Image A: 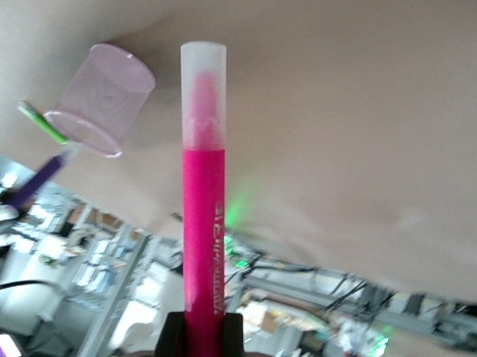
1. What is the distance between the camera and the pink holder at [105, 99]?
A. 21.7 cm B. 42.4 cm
B
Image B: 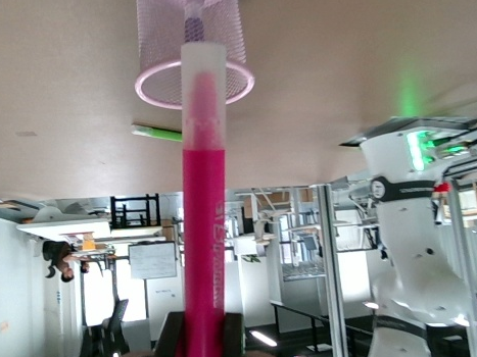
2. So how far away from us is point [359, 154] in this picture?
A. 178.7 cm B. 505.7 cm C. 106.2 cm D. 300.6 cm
C
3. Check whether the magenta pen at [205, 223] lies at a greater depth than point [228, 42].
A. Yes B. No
B
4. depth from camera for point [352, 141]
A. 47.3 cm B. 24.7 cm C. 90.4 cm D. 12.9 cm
C
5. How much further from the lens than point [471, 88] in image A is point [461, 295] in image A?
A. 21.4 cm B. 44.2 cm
B
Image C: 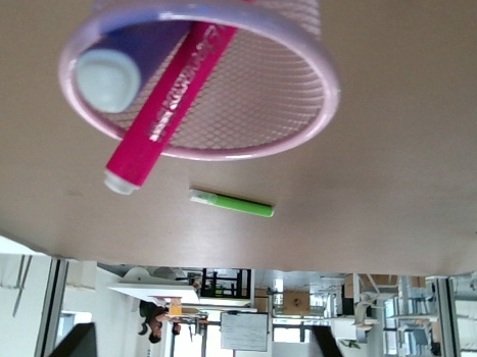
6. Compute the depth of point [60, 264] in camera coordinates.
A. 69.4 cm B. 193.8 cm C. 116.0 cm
C
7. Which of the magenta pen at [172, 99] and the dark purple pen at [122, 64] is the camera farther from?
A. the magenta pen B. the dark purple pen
A
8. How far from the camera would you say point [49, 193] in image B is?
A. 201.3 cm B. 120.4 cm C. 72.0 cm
B
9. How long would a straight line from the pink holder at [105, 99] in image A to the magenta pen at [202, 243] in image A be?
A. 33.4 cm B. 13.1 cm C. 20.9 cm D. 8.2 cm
A
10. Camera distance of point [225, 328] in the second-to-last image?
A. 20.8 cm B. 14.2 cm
B
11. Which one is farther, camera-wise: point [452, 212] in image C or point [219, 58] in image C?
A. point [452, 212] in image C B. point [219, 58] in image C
A
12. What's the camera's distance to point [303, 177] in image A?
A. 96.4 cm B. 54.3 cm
B
